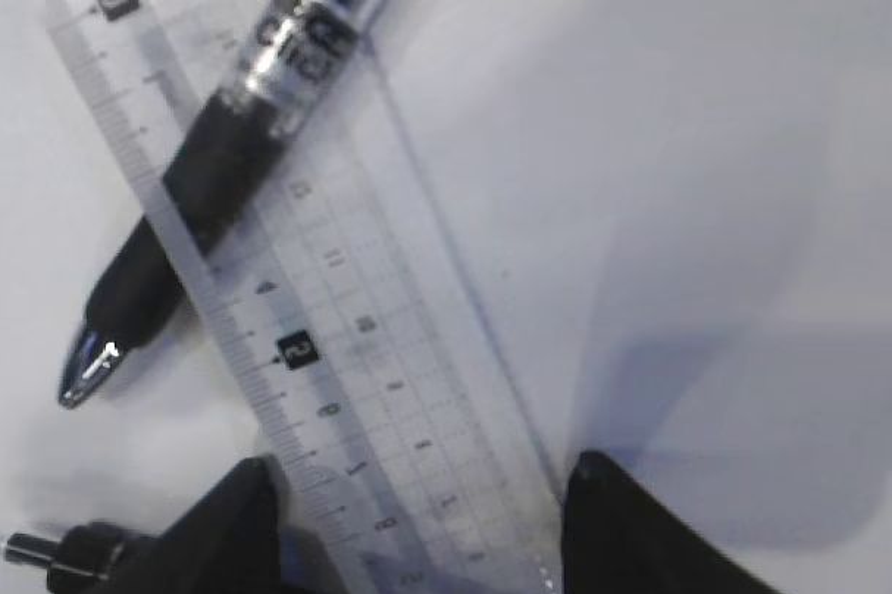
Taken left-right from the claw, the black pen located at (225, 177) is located 3 centimeters left.
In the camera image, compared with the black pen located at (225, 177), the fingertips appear lower.
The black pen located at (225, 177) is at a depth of 11 centimeters.
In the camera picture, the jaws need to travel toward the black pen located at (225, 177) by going up.
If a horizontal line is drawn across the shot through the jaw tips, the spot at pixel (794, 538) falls below it.
